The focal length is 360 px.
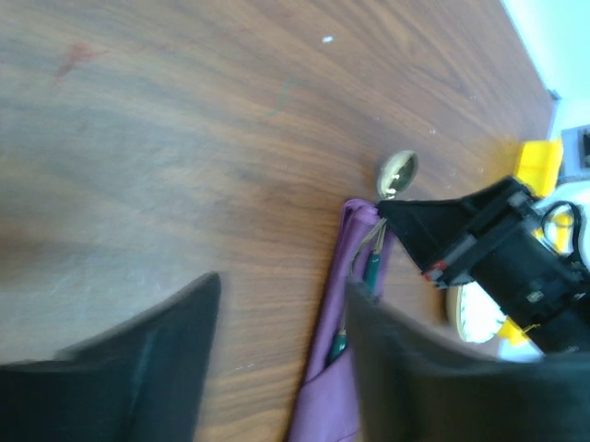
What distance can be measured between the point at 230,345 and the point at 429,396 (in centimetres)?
22.2

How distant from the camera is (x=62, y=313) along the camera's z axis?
178 mm

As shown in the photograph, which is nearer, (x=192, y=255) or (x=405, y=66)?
(x=192, y=255)

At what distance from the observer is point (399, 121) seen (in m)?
0.359

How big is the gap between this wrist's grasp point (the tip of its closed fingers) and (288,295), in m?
0.145

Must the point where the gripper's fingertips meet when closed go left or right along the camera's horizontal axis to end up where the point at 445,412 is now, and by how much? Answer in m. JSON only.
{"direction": "right", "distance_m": 0.029}

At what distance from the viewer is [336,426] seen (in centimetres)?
32.8

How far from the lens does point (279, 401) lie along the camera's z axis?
304mm

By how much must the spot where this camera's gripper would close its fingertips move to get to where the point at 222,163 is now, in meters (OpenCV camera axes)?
(-0.042, -0.063, 0.080)

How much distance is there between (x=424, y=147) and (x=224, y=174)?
0.261 metres

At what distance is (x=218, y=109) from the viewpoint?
219 mm

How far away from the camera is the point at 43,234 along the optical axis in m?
0.168

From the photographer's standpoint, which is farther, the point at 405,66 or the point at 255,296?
the point at 405,66

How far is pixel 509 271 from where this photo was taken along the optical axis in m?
0.254

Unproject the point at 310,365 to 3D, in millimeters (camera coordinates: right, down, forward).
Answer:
(8, 120, 304)

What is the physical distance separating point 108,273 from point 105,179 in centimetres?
5.0

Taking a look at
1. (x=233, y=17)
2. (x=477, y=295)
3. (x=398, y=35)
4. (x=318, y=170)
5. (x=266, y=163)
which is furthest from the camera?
(x=477, y=295)

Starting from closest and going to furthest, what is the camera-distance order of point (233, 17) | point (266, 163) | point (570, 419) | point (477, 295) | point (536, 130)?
point (570, 419), point (233, 17), point (266, 163), point (477, 295), point (536, 130)

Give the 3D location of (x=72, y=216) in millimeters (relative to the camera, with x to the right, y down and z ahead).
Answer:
(-112, -4, 175)

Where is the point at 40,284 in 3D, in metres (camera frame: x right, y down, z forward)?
(-0.125, 0.029, 0.170)

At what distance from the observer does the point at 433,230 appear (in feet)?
0.994

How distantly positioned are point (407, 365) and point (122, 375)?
5.3 cm

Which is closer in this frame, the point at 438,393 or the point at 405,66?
the point at 438,393

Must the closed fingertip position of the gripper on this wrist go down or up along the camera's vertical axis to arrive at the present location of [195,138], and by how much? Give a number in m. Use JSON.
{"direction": "up", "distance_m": 0.075}

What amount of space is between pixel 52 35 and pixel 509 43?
0.589m

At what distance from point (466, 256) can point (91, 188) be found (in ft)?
0.815

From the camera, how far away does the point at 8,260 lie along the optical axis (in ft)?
0.525
